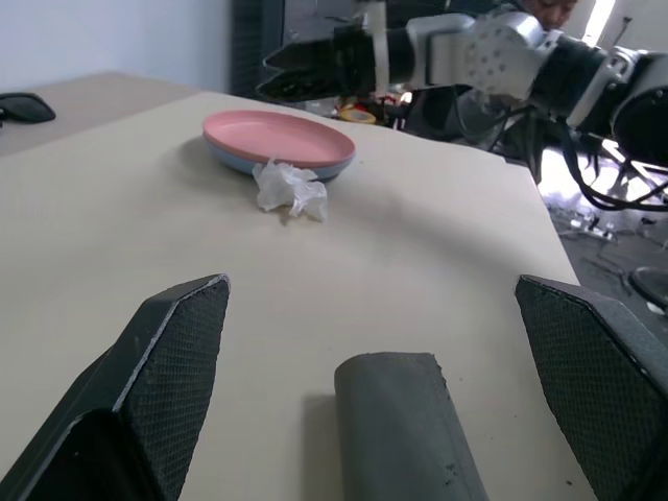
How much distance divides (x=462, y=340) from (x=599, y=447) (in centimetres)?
22.4

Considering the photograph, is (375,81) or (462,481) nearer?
(462,481)

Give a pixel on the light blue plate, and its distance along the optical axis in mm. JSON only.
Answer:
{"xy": [232, 161], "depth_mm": 453}

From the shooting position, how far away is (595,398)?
70 millimetres

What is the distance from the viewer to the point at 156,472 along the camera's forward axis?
0.062 metres

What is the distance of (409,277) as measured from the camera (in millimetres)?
346

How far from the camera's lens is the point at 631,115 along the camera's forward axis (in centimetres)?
29.7

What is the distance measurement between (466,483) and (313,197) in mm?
285

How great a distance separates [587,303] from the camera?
2.96 inches

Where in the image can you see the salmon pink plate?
[273, 137]

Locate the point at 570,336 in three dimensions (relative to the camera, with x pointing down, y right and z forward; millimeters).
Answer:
(16, 45, 78)

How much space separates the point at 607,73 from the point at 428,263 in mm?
200

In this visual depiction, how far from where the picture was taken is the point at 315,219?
40.9 cm

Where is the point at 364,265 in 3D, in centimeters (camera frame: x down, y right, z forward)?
(1.1, 2.5, 35.2)

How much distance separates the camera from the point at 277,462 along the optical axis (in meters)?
0.195

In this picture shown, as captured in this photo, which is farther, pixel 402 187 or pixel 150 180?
pixel 402 187

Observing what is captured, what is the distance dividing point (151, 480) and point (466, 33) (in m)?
0.388

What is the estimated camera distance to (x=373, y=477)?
0.164m
